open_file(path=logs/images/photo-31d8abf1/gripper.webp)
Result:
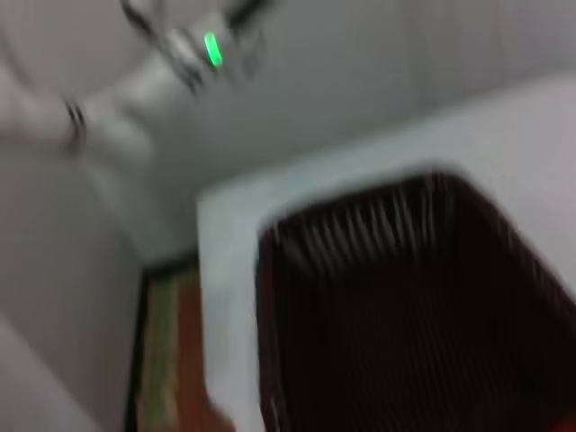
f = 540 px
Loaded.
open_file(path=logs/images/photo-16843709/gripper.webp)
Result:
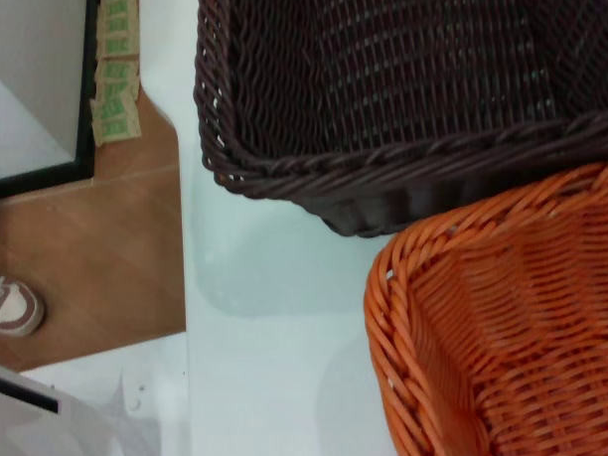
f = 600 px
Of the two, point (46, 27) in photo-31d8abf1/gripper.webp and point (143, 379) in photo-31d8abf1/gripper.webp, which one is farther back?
Point (143, 379) in photo-31d8abf1/gripper.webp.
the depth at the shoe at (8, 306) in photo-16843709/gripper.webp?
Around 120 cm.
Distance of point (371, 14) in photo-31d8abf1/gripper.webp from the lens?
Around 116 cm.
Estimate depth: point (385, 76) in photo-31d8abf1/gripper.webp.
Around 124 cm.
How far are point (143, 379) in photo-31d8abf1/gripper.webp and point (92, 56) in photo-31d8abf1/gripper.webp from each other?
Around 87 cm.
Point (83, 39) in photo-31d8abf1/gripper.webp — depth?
Around 113 cm.
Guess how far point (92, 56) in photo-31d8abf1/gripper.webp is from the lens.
Around 115 cm.
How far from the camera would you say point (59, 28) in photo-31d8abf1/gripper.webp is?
Around 111 cm.
